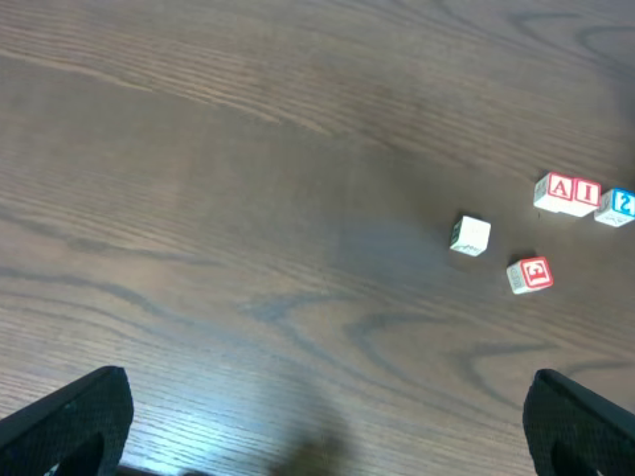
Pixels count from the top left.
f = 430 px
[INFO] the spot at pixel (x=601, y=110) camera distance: 54cm
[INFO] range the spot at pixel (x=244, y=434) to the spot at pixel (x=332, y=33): 48cm
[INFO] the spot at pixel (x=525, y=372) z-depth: 43cm
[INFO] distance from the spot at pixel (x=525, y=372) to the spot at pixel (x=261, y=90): 43cm
